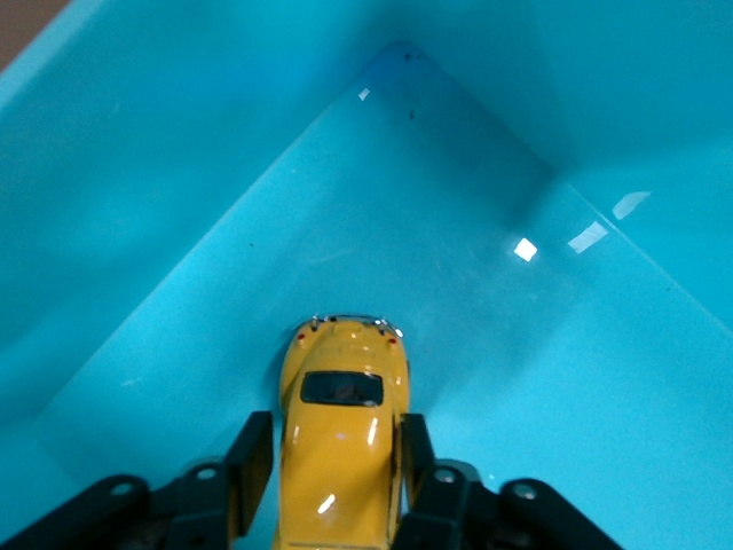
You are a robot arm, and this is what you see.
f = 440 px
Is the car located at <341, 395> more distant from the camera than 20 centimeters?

No

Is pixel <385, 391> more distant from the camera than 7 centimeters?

Yes

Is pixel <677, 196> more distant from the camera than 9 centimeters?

Yes

